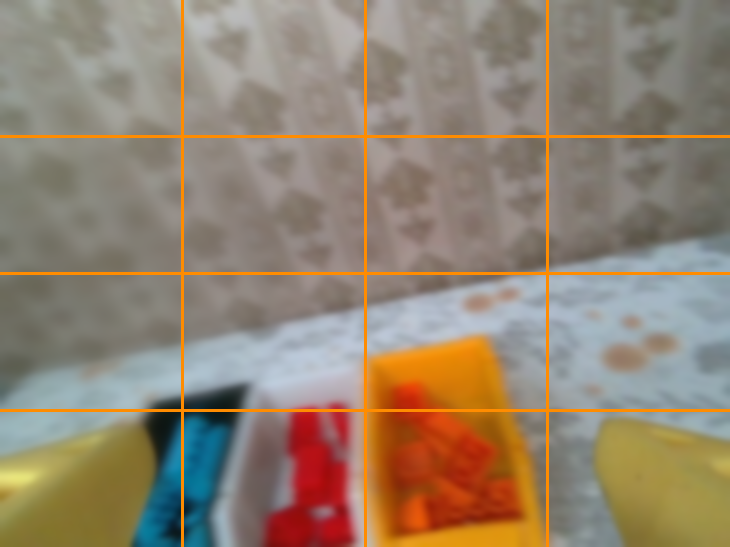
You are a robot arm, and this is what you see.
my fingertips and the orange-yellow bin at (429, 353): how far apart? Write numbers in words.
thirteen inches

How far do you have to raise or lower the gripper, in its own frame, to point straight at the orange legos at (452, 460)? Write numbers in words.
down nine inches

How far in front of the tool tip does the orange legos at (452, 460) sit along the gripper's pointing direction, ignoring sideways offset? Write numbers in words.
seven inches

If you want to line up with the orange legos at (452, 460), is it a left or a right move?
right

